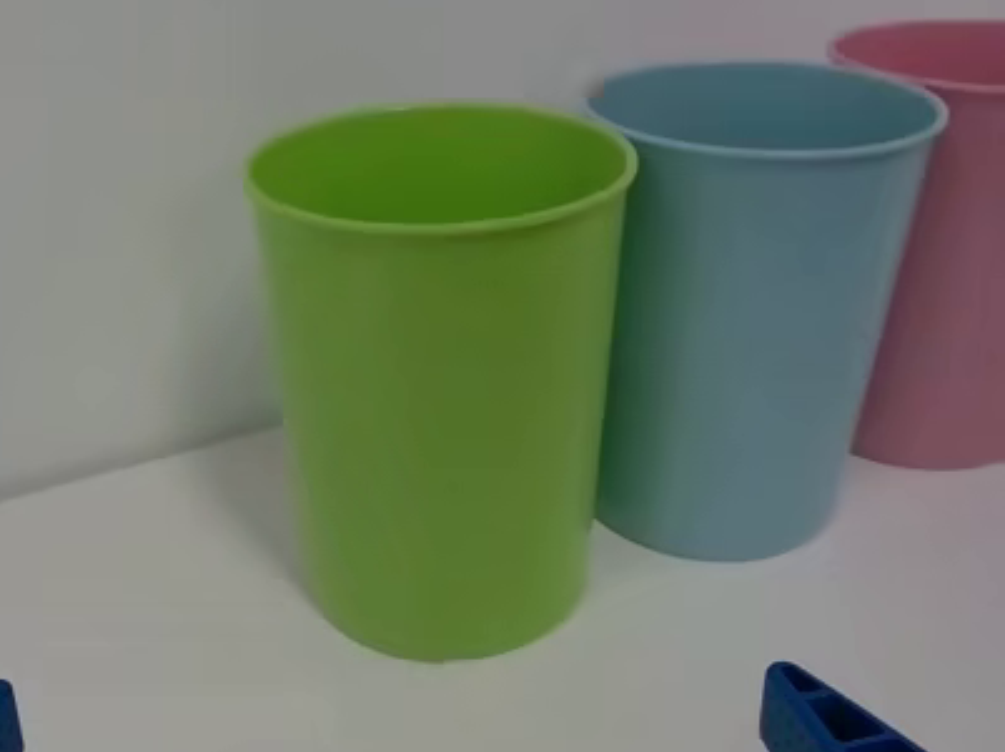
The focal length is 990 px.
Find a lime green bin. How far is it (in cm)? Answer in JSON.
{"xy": [442, 332], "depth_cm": 36.9}
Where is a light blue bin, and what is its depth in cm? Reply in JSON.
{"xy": [760, 254], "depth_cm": 42.0}
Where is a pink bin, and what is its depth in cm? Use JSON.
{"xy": [941, 372], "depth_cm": 54.6}
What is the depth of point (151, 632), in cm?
49.7
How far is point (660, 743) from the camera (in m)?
0.420
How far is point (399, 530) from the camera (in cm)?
42.8
